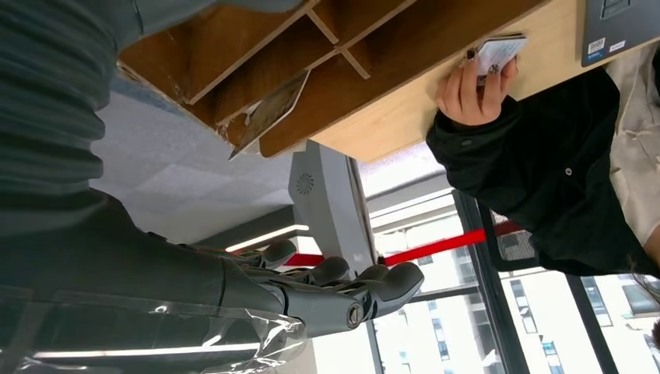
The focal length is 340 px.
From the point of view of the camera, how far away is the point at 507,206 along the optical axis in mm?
663

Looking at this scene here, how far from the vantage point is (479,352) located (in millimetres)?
3196

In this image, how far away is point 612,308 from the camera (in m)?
2.761

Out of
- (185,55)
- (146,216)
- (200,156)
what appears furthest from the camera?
(146,216)

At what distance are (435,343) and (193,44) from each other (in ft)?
12.483

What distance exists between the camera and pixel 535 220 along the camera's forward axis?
25.96 inches

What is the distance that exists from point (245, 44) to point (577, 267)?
781mm

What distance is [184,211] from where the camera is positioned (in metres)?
2.834

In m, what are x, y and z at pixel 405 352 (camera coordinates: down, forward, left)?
(1.731, 3.579, -0.814)

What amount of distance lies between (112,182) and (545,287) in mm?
3549

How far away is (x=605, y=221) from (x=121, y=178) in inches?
92.72

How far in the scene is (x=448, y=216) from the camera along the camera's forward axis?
12.579ft

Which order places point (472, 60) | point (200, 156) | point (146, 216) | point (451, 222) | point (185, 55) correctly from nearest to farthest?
point (185, 55)
point (472, 60)
point (200, 156)
point (146, 216)
point (451, 222)

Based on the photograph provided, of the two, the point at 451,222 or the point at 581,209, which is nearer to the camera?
the point at 581,209

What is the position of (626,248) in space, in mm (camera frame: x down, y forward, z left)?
(105, 602, -540)

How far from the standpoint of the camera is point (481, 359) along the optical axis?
317.7 centimetres

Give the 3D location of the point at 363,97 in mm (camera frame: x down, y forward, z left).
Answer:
(-53, 192, -19)

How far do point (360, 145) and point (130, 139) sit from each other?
5.254 ft

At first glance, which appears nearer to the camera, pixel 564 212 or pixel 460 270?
pixel 564 212

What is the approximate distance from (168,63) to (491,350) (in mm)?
3711

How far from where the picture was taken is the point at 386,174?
302.1 centimetres

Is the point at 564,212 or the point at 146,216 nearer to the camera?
the point at 564,212

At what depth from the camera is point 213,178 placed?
2350 mm
